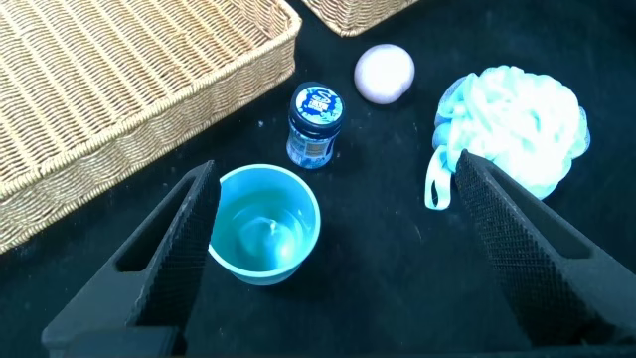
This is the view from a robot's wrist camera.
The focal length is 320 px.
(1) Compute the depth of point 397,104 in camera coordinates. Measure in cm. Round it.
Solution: 38 cm, roughly.
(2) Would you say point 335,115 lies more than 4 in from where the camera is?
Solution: yes
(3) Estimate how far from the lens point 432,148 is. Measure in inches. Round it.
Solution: Estimated at 14 in.
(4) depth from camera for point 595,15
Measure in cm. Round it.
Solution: Point 595,15 sits about 50 cm away.
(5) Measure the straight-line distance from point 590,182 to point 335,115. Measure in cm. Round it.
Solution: It's about 32 cm.
